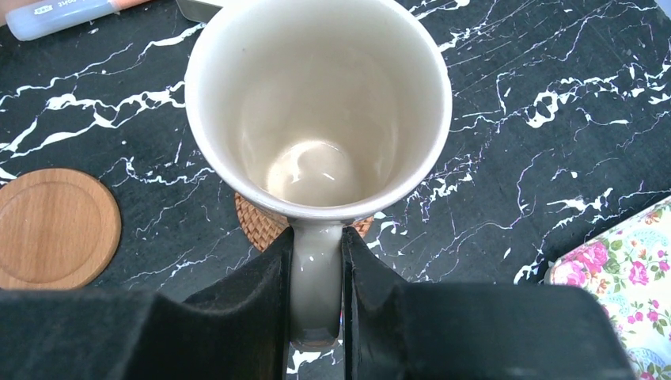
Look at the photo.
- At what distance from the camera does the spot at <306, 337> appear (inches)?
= 4.6
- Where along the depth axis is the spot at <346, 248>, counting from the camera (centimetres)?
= 11.5
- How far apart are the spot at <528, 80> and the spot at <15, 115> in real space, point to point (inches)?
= 16.5
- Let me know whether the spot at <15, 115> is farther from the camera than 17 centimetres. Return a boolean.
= True
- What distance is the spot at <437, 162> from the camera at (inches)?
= 11.1
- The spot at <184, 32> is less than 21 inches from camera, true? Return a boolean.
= True
